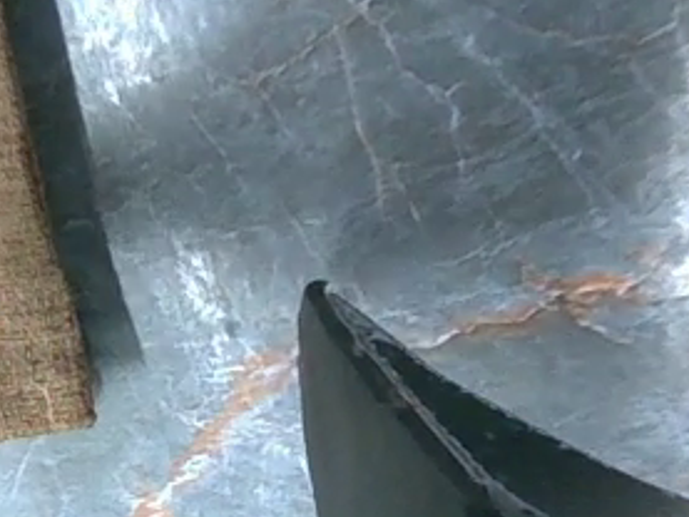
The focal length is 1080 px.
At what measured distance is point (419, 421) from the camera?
0.333 feet

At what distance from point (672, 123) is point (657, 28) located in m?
0.012

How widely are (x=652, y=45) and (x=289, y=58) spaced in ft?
0.148

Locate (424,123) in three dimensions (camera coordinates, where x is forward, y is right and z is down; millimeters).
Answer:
(148, 10, -18)

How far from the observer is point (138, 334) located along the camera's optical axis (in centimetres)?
17.0

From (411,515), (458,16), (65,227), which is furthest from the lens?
(65,227)

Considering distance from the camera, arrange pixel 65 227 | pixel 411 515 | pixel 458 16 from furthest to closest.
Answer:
pixel 65 227 → pixel 458 16 → pixel 411 515

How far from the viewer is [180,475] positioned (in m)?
0.180

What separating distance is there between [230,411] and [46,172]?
0.048 metres

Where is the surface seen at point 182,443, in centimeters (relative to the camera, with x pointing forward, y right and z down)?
(17.7, -2.7, 3.0)

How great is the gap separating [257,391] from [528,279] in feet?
0.148

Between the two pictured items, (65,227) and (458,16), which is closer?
(458,16)

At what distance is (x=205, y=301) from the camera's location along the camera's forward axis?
0.165m

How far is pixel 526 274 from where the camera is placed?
0.507 ft

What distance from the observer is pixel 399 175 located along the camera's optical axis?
0.152 meters

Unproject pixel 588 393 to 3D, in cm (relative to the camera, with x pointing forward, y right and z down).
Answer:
(16.1, 3.3, 1.9)

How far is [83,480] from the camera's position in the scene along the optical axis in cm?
18.5

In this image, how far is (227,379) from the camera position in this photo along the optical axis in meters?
0.171

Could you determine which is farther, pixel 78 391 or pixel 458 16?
pixel 78 391

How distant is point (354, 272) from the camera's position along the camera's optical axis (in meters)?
0.159

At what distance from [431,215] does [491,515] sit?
0.077 meters

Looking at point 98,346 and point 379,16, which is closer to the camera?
point 379,16

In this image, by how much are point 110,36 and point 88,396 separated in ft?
0.196
